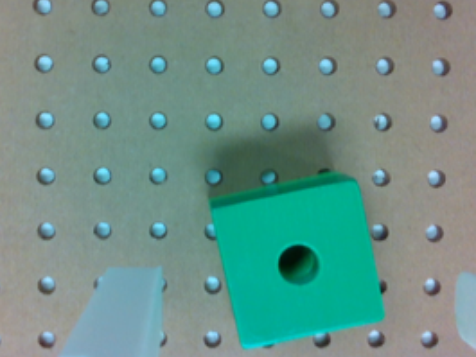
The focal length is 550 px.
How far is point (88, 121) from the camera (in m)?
0.247
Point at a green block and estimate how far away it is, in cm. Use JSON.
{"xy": [295, 287], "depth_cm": 22.3}
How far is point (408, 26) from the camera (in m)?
0.248
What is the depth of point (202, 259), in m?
0.253
